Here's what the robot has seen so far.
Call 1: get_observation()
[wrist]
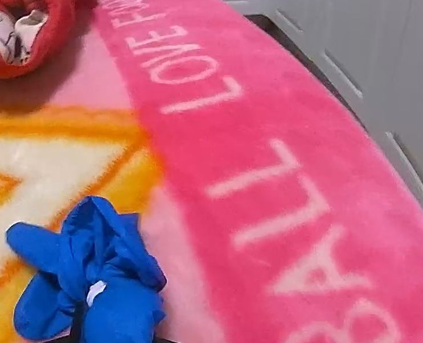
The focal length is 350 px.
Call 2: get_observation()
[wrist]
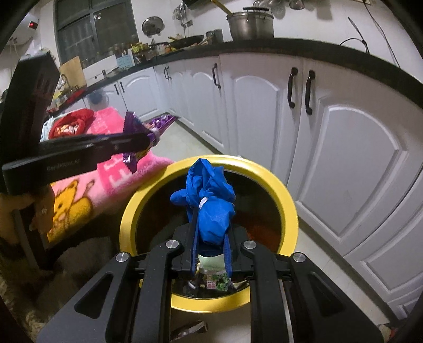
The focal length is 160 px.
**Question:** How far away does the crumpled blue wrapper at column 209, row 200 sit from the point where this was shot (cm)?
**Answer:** 11.0 cm

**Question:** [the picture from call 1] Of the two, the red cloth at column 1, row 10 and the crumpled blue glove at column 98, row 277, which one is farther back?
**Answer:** The red cloth

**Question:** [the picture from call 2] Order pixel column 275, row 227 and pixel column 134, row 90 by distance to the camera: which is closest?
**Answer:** Pixel column 275, row 227

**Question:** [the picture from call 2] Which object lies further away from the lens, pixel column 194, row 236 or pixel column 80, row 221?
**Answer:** Pixel column 80, row 221

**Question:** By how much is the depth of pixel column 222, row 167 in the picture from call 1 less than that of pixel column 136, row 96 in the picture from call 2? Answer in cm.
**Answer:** 130.2 cm

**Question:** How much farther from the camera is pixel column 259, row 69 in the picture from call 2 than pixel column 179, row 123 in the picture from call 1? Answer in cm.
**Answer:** 23.9 cm

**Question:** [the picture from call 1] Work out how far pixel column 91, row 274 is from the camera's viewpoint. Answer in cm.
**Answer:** 11.0 cm

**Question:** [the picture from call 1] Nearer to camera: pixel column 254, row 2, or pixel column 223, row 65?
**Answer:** Pixel column 223, row 65

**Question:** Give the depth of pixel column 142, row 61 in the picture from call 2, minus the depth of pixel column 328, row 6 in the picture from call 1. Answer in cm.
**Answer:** 65.0 cm

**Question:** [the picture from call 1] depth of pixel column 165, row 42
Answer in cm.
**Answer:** 27.2 cm

